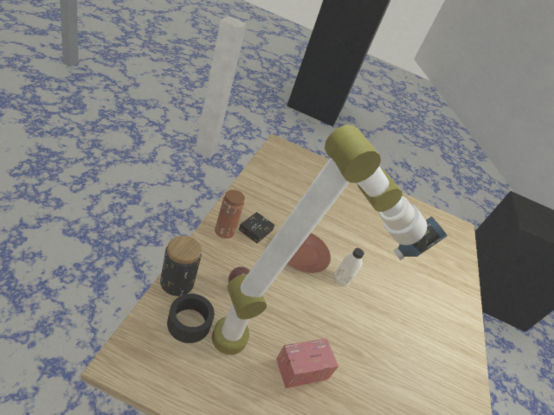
How far off is the bottle at (349, 268) from whoever took this picture?
45.3 inches
What's the as-the-crow-flies distance from the bottle at (349, 268) to the jar at (180, 265)?
18.9 inches
Estimate depth: the box at (256, 227).
48.7 inches
